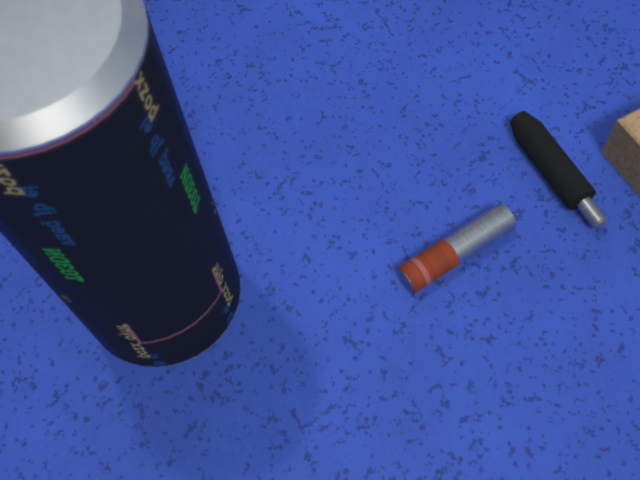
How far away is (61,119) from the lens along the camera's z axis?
143mm

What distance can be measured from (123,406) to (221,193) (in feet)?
0.277

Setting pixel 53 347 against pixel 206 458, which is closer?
pixel 206 458

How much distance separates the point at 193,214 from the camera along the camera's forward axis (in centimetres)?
20.0

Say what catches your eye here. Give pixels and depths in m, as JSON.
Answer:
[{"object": "battery", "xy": [456, 248], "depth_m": 0.262}]

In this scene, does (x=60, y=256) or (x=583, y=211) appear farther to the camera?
(x=583, y=211)

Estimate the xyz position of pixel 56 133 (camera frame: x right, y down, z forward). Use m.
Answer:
(-0.049, -0.020, 0.144)

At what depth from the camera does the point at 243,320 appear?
0.265 metres

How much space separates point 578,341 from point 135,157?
0.531 ft

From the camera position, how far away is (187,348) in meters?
0.247

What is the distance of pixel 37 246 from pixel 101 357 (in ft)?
0.302

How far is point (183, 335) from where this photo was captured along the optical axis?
23.8 centimetres

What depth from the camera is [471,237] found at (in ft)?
0.863

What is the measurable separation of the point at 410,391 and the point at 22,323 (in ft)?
0.443

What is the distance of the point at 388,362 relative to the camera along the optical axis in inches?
10.05

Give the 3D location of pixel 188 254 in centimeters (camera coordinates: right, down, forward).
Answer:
(-3.5, 0.4, 20.7)

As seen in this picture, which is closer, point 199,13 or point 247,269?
point 247,269

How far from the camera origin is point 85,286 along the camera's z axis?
0.197 metres
